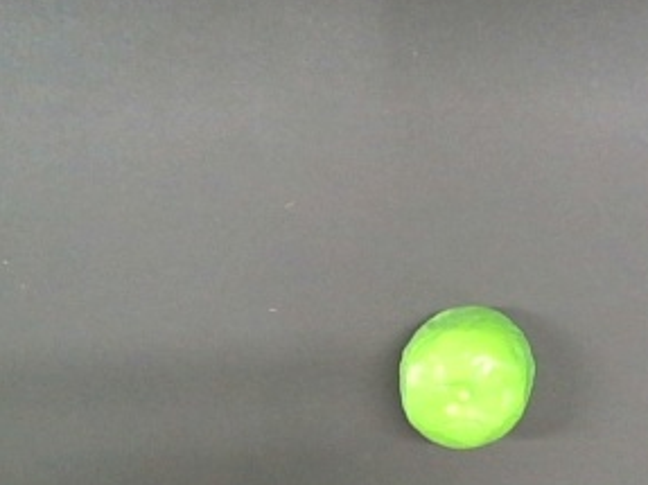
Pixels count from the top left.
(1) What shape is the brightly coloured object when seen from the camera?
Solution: Roughly round
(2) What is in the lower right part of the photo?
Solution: A bright green, round fruit-like object
(3) From the spot at pixel column 251, row 34, how far is the spot at pixel column 89, row 262, in millimeters?
Solution: 170 millimeters.
(4) Checking: how far is the small bright green round apple at column 466, row 377 from my camera right now, in millimeters?
Solution: 446 millimeters.
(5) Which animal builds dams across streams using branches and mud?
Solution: Beavers build dams across streams using branches and mud.
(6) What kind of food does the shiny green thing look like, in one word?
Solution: Fruit
